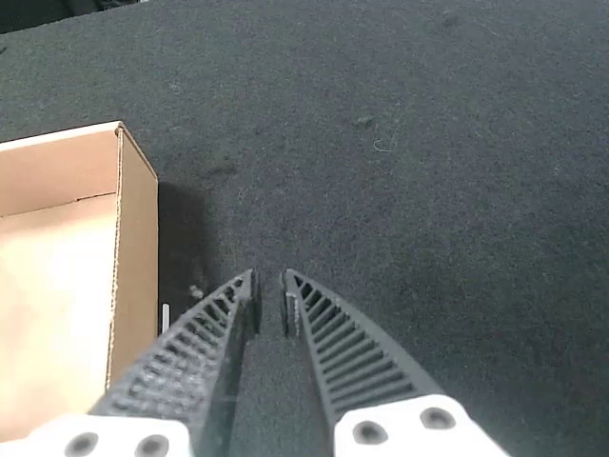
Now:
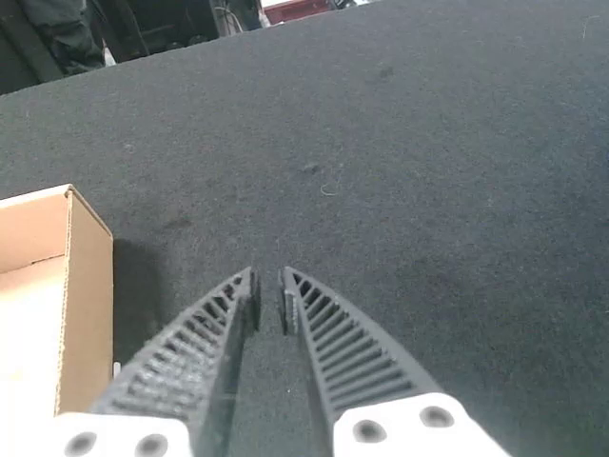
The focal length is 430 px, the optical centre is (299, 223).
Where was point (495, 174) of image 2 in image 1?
[564, 141]
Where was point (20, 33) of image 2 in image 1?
out of view
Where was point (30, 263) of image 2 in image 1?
[75, 200]
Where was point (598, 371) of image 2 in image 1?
out of view
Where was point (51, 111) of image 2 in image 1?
[94, 45]
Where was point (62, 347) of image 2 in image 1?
[115, 286]
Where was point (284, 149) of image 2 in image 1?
[336, 100]
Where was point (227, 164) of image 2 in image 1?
[276, 112]
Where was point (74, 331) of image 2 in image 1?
[125, 271]
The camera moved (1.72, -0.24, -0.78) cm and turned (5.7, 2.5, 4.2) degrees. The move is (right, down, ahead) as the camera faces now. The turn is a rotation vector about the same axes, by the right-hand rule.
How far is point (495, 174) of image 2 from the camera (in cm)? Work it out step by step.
Match in image 1: (564, 141)
Lens distortion: small
Without the rotation = (564, 141) rotated by (-5.7, -2.5, -4.2) degrees = (530, 168)
Parallax in x = 530 - 495 = 35 px
Pixels from centre = 530 - 299 = 231 px
Depth = (focal length * move right - pixels from centre * move ahead) / parallax = (430 * 1.72 - 231 * (-0.78)) / 35 = (739.6 - (-180.18)) / 35 = 919.78 / 35 = 26.3 cm
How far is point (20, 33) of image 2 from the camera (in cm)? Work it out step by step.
Match in image 1: out of view, so can't triangulate
Depth by eye ≈ 69.7 cm
